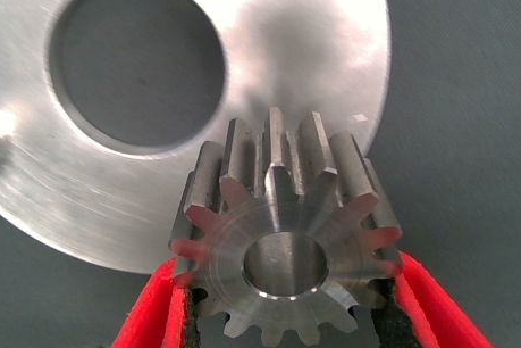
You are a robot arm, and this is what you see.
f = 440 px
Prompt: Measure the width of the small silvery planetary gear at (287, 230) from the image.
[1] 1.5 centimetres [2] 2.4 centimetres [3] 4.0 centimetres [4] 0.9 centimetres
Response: 3

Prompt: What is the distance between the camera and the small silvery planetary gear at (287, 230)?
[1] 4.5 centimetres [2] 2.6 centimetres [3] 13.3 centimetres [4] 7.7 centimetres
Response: 4

